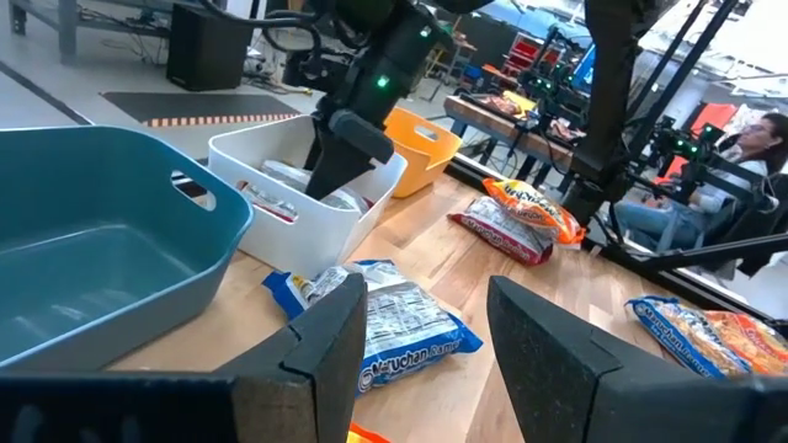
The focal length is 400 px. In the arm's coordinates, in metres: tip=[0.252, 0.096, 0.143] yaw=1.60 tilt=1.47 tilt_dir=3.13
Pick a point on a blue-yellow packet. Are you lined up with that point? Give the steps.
Blue-yellow packet: at (394, 326)
Going straight down, the gripper lands: below the picture
Gap right in the picture: about 0.031 m
Gap up in the picture: about 0.130 m
Picture right, in the arm's axes = (cos(yaw), sin(yaw)) = (cos(1.60), sin(1.60)) = (-0.029, 1.000)
Picture up, in the arm's axes = (-sin(yaw), cos(yaw)) = (-1.000, -0.029)
Move = gap right * picture right + gap up * picture up = 0.031 * (-0.029, 1.000) + 0.130 * (-1.000, -0.029) = (-0.131, 0.027) m
Target = tip + move = (0.252, 0.096) + (-0.131, 0.027) = (0.121, 0.123) m
Distance to move = sqrt((-0.131)^2 + 0.027^2) = 0.134 m
Lined up (within 0.02 m)? 0.134 >= 0.02, so no
